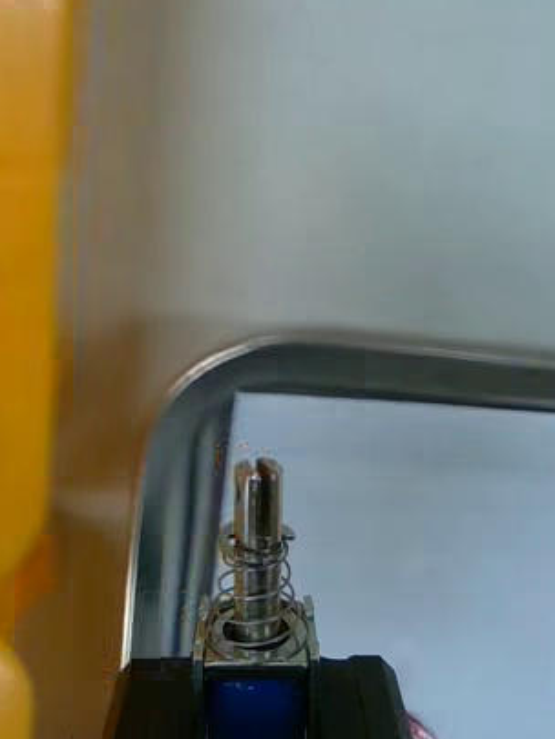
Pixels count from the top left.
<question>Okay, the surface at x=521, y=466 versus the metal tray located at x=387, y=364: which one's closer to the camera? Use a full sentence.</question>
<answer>Of the two, the surface at x=521, y=466 and the metal tray located at x=387, y=364, the one nearest the camera is the metal tray located at x=387, y=364.</answer>
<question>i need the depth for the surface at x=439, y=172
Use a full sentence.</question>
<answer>The distance between the lens and the surface at x=439, y=172 is 199 millimetres.</answer>
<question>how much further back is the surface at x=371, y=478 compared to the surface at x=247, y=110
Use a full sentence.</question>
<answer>With the surface at x=247, y=110 set to zero depth, the surface at x=371, y=478 sits at 40 millimetres.</answer>
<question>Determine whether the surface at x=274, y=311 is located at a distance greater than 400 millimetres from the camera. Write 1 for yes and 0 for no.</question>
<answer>0</answer>
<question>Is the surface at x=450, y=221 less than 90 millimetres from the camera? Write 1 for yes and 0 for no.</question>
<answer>0</answer>
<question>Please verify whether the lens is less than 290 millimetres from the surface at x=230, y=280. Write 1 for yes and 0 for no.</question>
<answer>1</answer>
